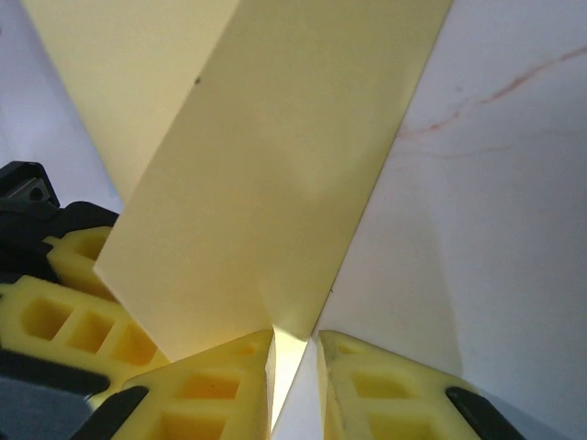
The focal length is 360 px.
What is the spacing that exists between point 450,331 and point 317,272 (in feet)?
0.098

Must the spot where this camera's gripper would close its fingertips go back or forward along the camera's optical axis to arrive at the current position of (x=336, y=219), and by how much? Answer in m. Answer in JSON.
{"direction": "back", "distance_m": 0.021}

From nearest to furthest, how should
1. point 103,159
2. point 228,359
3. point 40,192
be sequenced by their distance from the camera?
point 228,359 < point 40,192 < point 103,159

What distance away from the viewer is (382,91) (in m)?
0.057

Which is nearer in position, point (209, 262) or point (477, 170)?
point (477, 170)

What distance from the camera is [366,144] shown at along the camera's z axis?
0.062 meters

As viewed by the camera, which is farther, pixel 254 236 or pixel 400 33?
pixel 254 236

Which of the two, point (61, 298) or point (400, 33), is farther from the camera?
point (61, 298)

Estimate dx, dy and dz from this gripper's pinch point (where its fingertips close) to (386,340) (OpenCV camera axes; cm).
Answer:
(1.9, -0.8, -1.7)

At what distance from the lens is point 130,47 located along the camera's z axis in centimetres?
12.2

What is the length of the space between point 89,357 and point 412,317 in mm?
75

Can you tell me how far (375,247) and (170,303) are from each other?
52 mm

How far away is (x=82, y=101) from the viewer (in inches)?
7.35

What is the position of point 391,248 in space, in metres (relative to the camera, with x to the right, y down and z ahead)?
(0.019, 0.005, 0.068)

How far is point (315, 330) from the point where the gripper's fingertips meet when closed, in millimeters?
7

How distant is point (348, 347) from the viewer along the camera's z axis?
3.18 inches

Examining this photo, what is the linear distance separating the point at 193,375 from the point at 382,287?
4.2 centimetres

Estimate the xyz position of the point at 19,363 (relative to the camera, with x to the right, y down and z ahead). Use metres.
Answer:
(-0.061, 0.032, 0.079)

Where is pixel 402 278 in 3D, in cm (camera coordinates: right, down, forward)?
(2.1, 1.1, 6.9)

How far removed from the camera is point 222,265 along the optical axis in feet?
0.274

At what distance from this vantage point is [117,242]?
0.085 metres

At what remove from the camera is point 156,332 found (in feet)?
0.300

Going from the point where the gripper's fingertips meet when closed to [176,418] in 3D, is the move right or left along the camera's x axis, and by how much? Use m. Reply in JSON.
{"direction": "left", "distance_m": 0.021}

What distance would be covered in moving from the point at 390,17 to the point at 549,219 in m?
0.036

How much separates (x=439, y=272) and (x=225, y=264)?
0.046m

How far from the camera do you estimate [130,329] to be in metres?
0.095

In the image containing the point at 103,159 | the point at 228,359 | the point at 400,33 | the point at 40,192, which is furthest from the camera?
the point at 103,159
